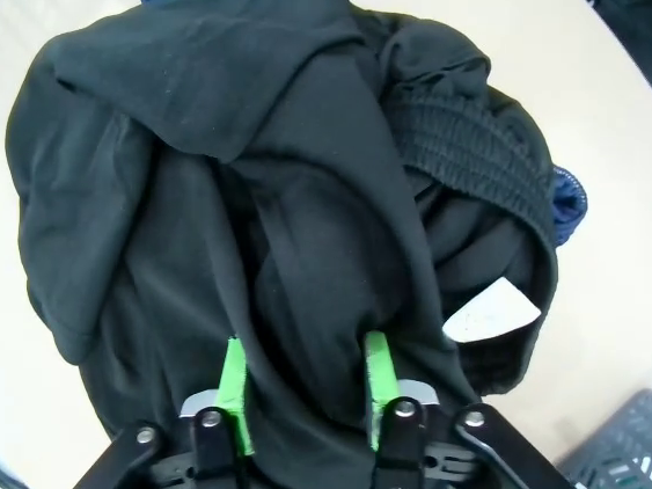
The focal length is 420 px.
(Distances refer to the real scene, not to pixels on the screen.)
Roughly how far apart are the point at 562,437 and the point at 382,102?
25.7 cm

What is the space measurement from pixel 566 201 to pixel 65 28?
313 mm

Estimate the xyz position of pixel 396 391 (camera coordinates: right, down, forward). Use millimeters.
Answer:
(19, 39, 107)

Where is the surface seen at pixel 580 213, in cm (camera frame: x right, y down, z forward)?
(11.9, -1.6, 17.2)

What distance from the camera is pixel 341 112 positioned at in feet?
0.40

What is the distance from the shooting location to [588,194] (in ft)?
0.72

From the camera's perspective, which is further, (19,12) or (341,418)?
(19,12)

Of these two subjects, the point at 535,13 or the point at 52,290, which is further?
the point at 535,13

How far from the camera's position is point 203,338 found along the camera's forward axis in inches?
5.54

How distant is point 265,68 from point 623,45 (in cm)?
41.6

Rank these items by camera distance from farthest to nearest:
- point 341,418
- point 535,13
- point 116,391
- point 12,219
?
point 12,219 → point 535,13 → point 116,391 → point 341,418

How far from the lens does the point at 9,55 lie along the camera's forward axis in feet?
0.72

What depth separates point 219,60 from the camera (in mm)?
119

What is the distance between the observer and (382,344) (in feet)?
0.41

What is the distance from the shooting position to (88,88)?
12.5 centimetres

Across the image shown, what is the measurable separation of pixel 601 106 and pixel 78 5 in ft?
1.12

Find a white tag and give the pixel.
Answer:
[492,311]

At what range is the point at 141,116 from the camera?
0.394ft
